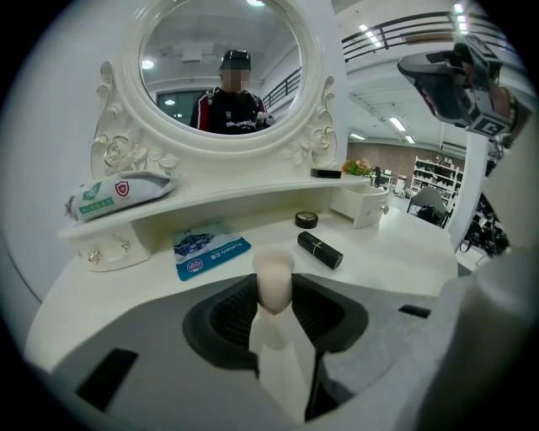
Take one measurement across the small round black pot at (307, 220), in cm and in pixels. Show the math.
Actual span ≈ 4.8 cm
Opposite edges: (295, 220), (317, 220)
Apparent span = 317 - 295 = 22 px
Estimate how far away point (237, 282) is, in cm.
8.2
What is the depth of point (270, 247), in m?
0.205
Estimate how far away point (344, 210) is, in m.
0.275
